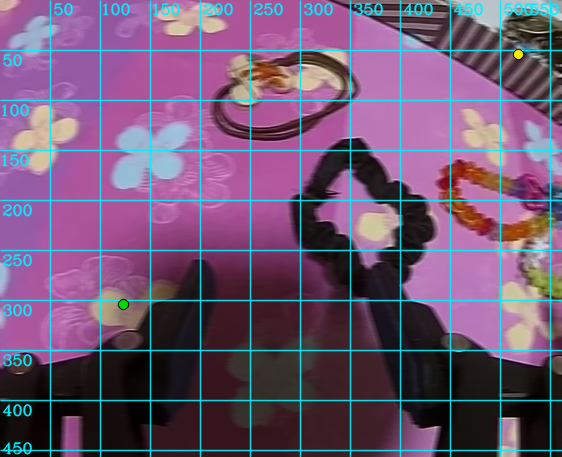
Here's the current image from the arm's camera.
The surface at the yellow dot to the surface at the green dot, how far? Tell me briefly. They're about 26.5 centimeters apart.
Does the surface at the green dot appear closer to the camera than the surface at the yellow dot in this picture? yep
